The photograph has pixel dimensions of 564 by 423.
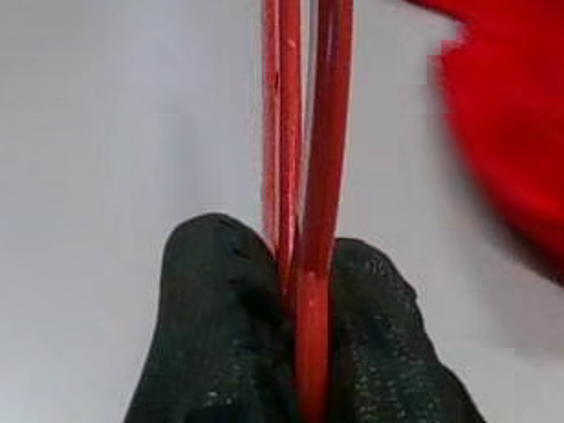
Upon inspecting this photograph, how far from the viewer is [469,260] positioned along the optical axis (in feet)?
0.95

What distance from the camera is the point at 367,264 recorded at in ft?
0.26

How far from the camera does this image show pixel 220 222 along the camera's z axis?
86 millimetres

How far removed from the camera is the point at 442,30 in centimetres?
49.4

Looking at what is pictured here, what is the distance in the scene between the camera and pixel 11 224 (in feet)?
0.99

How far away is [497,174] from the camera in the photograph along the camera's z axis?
30.3 centimetres

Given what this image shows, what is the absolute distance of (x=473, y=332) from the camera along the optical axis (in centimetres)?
25.9

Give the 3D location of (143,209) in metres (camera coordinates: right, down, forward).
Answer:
(-0.060, -0.001, 0.314)

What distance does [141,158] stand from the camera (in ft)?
1.15

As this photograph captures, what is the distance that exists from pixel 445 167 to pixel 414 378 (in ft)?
0.95

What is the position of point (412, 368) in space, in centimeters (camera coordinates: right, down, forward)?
(1.1, 1.4, 6.7)

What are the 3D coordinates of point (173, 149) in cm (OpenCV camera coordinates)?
(-5.4, -3.0, 35.9)

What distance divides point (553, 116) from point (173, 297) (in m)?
0.29

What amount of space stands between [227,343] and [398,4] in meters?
0.50

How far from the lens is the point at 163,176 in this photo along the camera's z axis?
1.107 feet
